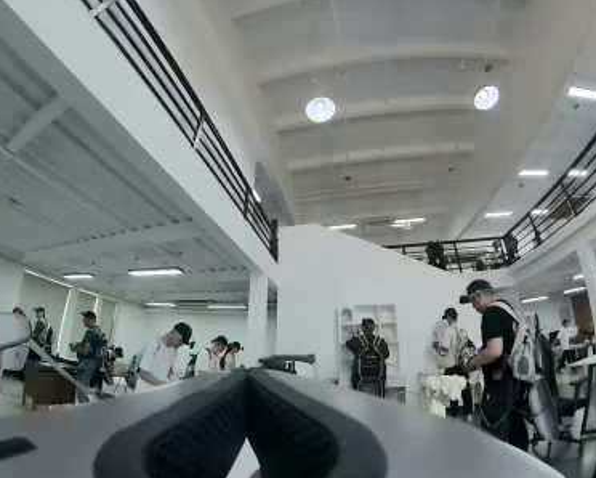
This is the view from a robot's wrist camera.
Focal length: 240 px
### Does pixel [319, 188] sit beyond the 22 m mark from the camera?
no

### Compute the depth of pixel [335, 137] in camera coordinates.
Roughly 6.82 m.

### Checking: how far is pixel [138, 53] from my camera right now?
Roughly 1.55 m.

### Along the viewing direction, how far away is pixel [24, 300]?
Around 3.93 m.

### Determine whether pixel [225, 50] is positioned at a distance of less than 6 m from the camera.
yes

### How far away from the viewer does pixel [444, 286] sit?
I'd estimate 4.50 m.

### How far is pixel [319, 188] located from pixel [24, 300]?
Looks like 10.04 m.

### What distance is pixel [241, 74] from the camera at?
It's roughly 4.12 m from the lens.

